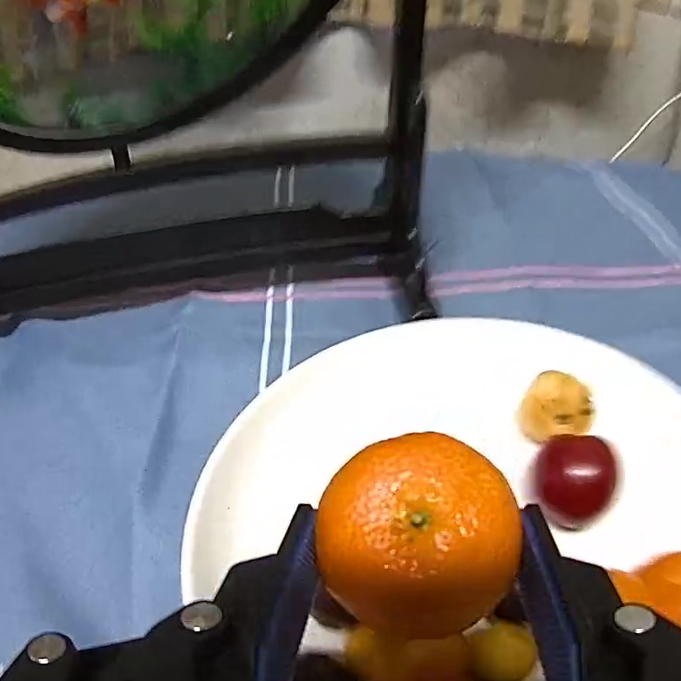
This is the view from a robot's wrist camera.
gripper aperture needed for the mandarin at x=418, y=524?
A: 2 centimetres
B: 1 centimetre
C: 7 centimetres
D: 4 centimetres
D

